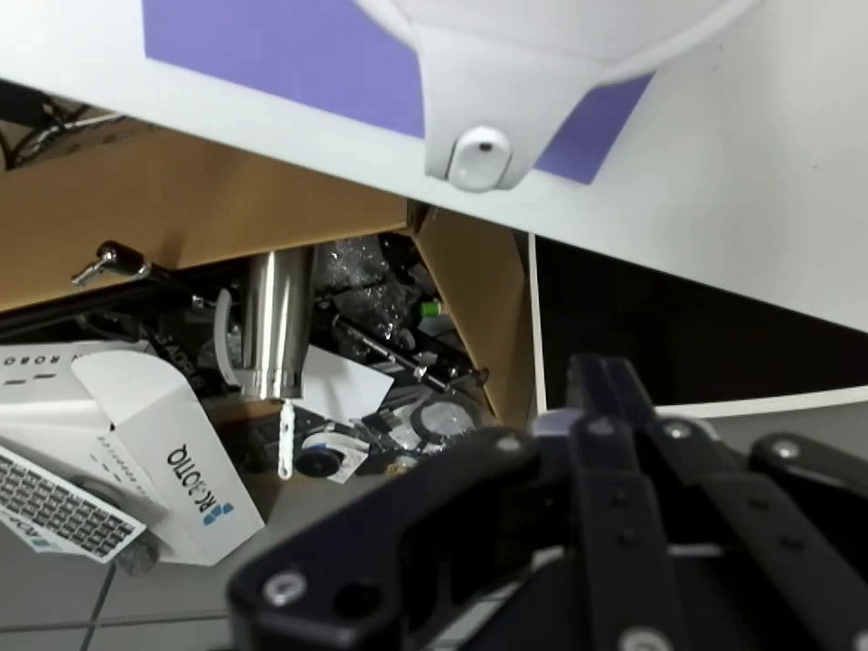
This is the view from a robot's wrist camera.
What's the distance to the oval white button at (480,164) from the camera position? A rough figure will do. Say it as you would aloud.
Eight inches.

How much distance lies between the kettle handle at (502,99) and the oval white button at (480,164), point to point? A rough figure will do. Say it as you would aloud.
One inch.

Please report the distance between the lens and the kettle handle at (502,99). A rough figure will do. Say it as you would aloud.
Seven inches.

